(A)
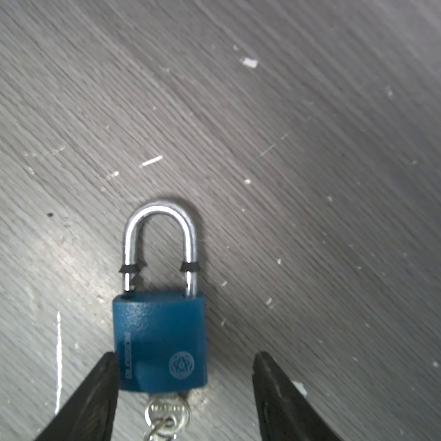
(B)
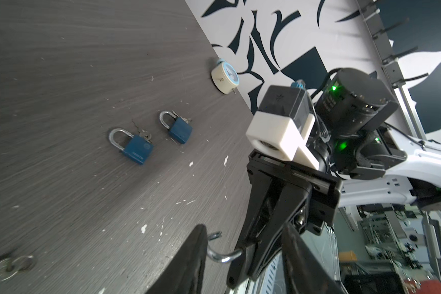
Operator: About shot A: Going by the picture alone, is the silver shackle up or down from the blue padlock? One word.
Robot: Up
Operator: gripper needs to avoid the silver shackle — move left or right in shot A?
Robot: Right
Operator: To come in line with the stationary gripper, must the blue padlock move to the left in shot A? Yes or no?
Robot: No
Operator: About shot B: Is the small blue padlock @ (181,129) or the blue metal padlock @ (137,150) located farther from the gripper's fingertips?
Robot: The small blue padlock
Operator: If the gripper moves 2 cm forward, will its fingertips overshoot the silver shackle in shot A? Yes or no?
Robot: No
